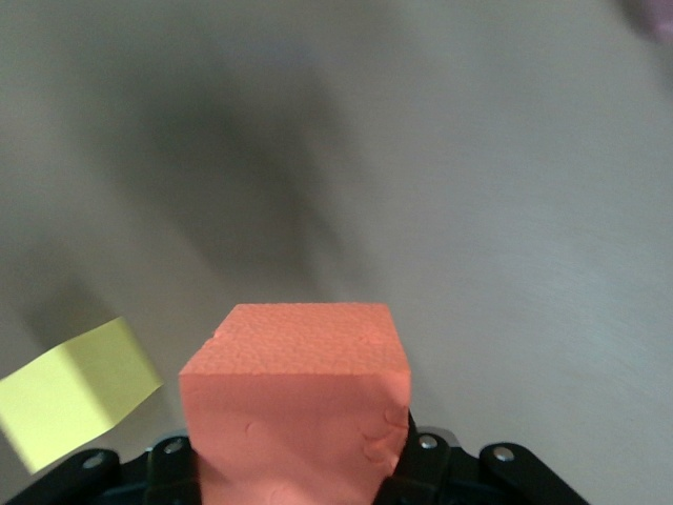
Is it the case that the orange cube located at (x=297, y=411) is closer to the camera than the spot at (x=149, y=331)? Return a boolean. True
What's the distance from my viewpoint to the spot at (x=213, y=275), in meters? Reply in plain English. The camera is separated from the spot at (x=213, y=275) by 0.281 meters.
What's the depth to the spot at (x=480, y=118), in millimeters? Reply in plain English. The spot at (x=480, y=118) sits 237 millimeters from the camera.
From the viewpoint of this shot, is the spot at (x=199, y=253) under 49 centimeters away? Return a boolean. True
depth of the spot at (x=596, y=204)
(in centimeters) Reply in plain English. Looking through the camera, the spot at (x=596, y=204) is about 23.4 centimeters away.
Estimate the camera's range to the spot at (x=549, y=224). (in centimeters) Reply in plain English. The distance between the lens and the spot at (x=549, y=224) is 24.0 centimeters.
